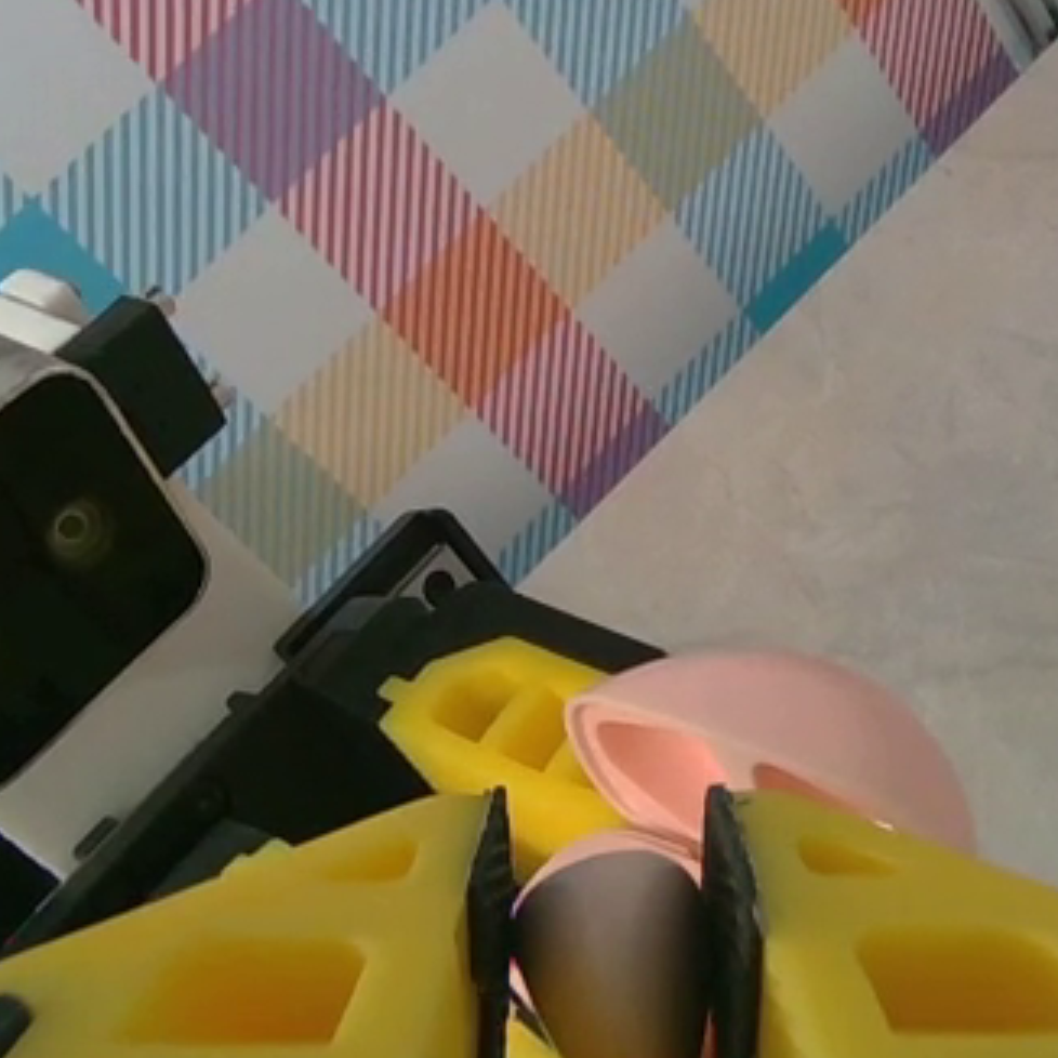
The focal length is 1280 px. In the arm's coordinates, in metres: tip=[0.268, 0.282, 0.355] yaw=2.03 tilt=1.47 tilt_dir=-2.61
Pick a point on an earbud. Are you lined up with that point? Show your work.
Earbud: at (608, 962)
Where the gripper would land, going straight down: (605, 858)
Error right in the picture ≈ 0.001 m
Error up in the picture ≈ -0.009 m
Picture right, in the arm's axes = (cos(yaw), sin(yaw)) = (cos(2.03), sin(2.03)) = (-0.443, 0.896)
Picture up, in the arm's axes = (-sin(yaw), cos(yaw)) = (-0.896, -0.443)
Move = error right × picture right + error up × picture up = 0.001 × (-0.443, 0.896) + (-0.009) × (-0.896, -0.443) = (0.008, 0.005) m
New position = tip + move = (0.268, 0.282) + (0.008, 0.005) = (0.276, 0.287) m
Distance to move = √(0.008² + 0.005²) = 0.009 m
Lined up (within 0.02 m)? 0.009 < 0.02, so yes
